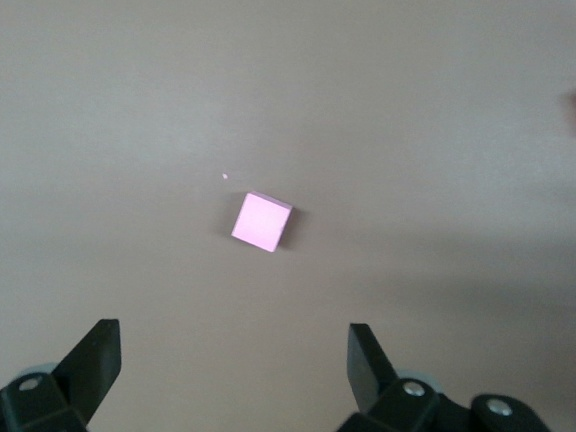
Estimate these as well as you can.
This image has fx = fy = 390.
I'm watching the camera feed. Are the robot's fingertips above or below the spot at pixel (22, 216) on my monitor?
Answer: below
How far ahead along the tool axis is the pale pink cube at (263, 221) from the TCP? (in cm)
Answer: 35.7
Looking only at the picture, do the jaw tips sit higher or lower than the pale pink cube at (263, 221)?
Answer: lower
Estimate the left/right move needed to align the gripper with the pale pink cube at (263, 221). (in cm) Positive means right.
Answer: 1.5
